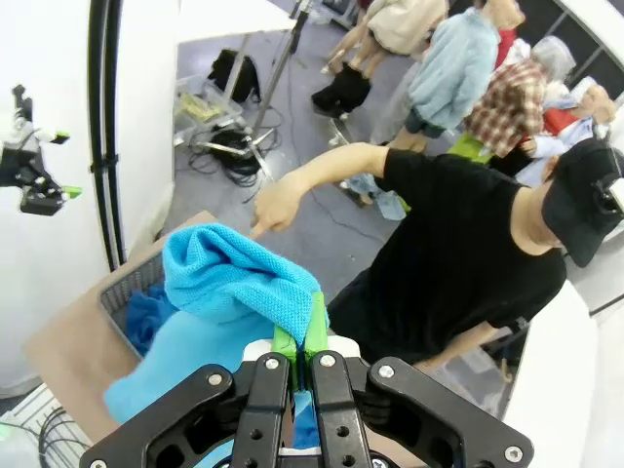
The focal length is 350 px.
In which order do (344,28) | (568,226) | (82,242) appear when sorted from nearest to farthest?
(568,226) < (82,242) < (344,28)

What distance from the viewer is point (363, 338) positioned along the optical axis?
1.03m

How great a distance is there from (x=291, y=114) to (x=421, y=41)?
3.959 feet

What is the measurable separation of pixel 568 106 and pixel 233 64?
2157 mm

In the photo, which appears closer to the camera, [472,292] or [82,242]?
[472,292]

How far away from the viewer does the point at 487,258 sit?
2.166 feet

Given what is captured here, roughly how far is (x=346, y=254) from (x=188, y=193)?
3.380 ft

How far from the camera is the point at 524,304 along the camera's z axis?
67.2 cm

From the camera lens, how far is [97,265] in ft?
4.13

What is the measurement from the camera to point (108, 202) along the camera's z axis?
692mm

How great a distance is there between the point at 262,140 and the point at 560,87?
2.04 meters

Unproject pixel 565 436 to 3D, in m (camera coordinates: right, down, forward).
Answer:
(1.012, 0.798, 1.017)

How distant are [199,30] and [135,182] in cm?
75.8

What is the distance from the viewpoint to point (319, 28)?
13.147ft

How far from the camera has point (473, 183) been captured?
0.66 meters

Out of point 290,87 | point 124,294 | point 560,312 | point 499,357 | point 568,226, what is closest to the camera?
point 568,226

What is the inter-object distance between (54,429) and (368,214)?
222.8cm

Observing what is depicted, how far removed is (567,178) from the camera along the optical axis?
0.44 meters

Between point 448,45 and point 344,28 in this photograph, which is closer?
point 448,45

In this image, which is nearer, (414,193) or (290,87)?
(414,193)

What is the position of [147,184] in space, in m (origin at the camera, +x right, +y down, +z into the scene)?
(-0.808, -0.266, 1.556)

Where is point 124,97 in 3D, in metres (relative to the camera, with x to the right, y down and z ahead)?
(-0.649, -0.481, 1.010)

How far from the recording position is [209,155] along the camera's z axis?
7.112 feet
